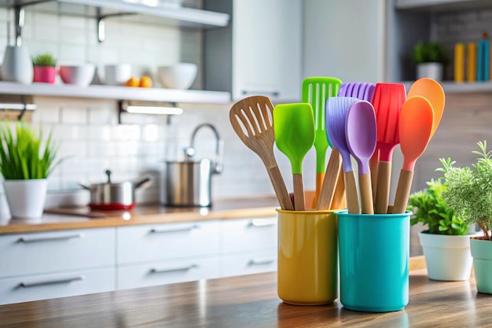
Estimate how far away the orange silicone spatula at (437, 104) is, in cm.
168.1
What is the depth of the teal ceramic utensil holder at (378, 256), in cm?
153.7
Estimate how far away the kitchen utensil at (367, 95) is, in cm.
163.7
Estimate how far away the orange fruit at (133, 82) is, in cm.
407.0
